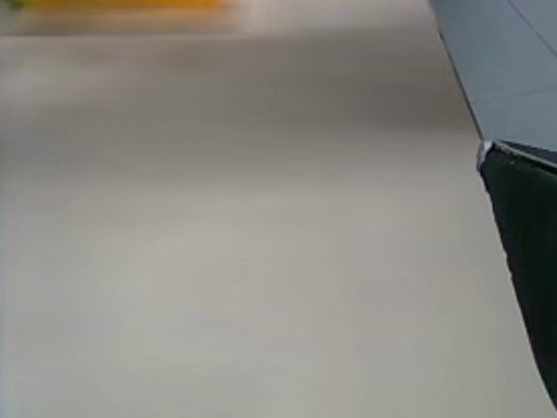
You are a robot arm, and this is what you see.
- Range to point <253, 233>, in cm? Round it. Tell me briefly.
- The range from the camera to point <253, 233> is 27cm.
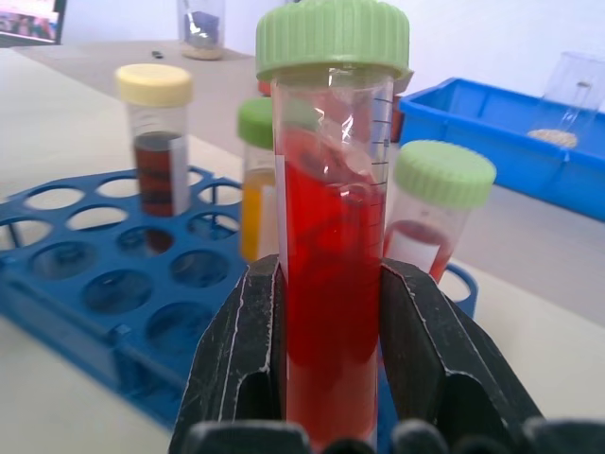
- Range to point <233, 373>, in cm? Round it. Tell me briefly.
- The range from the camera to point <233, 373> is 6cm.
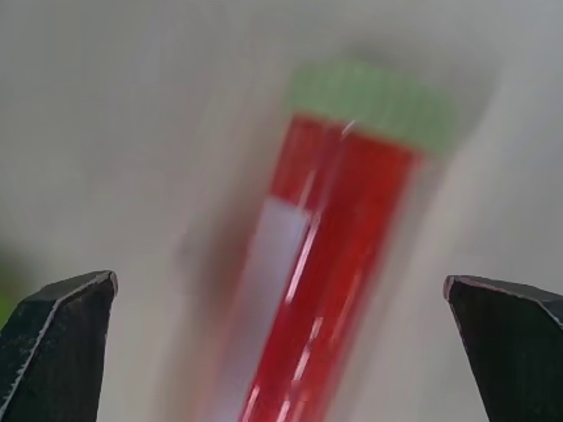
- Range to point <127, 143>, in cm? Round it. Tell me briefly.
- The range from the camera to point <127, 143> is 13cm.
